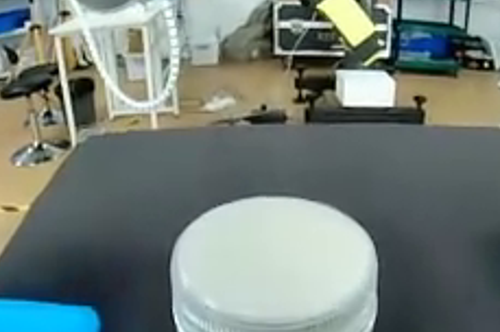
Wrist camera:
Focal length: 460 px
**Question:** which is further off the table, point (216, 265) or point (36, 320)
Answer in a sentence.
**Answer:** Point (216, 265) is higher.

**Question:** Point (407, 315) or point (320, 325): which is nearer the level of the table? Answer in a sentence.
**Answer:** It's point (407, 315).

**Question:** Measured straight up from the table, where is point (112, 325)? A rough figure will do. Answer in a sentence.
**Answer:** It's 0 inches up.

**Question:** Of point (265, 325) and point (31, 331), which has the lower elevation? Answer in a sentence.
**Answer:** It's point (31, 331).

